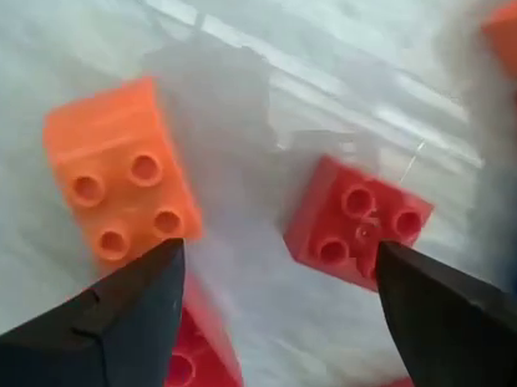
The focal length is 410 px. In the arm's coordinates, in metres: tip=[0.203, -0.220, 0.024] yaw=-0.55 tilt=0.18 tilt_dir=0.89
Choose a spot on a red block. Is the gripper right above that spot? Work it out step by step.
Red block: pixel (356, 212)
Going straight down, the gripper lands at: (270, 231)
Offset right in the image: about 0.022 m
Offset up in the image: about 0.012 m
Image right, in the arm's axes = (cos(yaw), sin(yaw)) = (cos(-0.55), sin(-0.55)) = (0.853, -0.523)
Image up, in the arm's axes = (-sin(yaw), cos(yaw)) = (0.523, 0.853)
Move = offset right * image right + offset up * image up = 0.022 * (0.853, -0.523) + 0.012 * (0.523, 0.853) = (0.025, -0.001) m
Goal = tip + move = (0.203, -0.220) + (0.025, -0.001) = (0.228, -0.221) m
Distance to move = sqrt(0.025^2 + (-0.001)^2) = 0.025 m
Lined up (within 0.02 m)? 0.025 >= 0.02, so no
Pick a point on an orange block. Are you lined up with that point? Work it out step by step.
Orange block: pixel (118, 173)
Going straight down, the gripper lands at: (270, 231)
Offset right in the image: about -0.042 m
Offset up in the image: about 0.023 m
Image right, in the arm's axes = (cos(yaw), sin(yaw)) = (cos(-0.55), sin(-0.55)) = (0.853, -0.523)
Image up, in the arm's axes = (-sin(yaw), cos(yaw)) = (0.523, 0.853)
Move = offset right * image right + offset up * image up = -0.042 * (0.853, -0.523) + 0.023 * (0.523, 0.853) = (-0.024, 0.042) m
Goal = tip + move = (0.203, -0.220) + (-0.024, 0.042) = (0.179, -0.178) m
Distance to move = sqrt((-0.024)^2 + 0.042^2) = 0.048 m
Lined up (within 0.02 m)? 0.048 >= 0.02, so no
